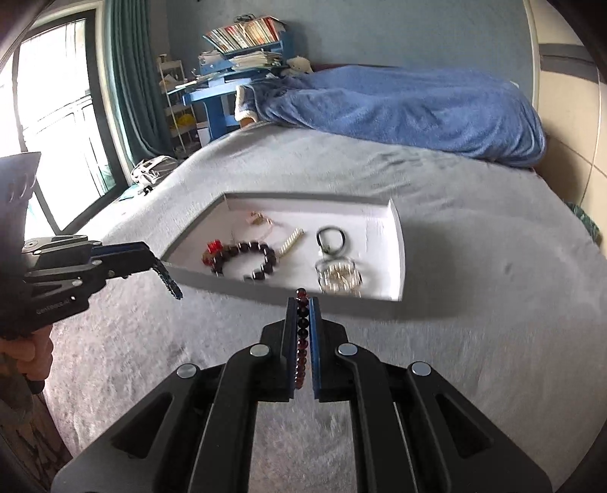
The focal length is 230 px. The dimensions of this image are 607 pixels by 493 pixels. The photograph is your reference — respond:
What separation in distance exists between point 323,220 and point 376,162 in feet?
1.009

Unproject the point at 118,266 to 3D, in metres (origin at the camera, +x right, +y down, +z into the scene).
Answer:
(-0.133, 0.012, 0.132)

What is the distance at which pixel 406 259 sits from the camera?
285 mm

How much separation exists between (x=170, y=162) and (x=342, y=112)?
4.159 ft

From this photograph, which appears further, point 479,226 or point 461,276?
point 479,226

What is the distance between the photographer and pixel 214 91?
125.7cm

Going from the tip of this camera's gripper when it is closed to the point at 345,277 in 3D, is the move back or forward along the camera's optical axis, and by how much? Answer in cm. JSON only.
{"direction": "forward", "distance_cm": 13.1}

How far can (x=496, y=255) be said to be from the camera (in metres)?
0.269

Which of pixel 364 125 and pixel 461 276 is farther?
pixel 364 125

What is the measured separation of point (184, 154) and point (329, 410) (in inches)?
88.70

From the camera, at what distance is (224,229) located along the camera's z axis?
37.0cm

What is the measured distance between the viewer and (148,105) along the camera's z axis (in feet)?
4.562

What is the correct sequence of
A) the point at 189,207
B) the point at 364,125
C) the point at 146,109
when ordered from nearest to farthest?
1. the point at 189,207
2. the point at 364,125
3. the point at 146,109

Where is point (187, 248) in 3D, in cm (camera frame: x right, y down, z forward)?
(-16.7, -0.1, 31.9)

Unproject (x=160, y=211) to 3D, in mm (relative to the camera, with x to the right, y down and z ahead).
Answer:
(-306, -83, 441)

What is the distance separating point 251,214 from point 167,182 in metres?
0.366

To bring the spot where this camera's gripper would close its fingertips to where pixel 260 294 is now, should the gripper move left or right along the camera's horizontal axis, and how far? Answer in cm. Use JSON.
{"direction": "left", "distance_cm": 4.3}

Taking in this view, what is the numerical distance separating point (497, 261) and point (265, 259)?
1.120ft

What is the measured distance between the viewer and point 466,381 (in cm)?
15.0

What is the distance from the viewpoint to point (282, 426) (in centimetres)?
14.8

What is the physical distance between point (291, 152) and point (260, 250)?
1.503ft

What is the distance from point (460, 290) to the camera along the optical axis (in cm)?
23.4

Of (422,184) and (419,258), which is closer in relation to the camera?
(419,258)

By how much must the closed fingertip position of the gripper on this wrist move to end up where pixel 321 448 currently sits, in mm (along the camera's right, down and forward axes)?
(15, 118, 2)

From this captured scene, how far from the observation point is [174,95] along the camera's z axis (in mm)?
1573

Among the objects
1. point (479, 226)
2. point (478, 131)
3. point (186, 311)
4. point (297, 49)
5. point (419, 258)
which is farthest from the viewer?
point (297, 49)

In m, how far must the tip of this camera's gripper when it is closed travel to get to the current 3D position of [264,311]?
0.124
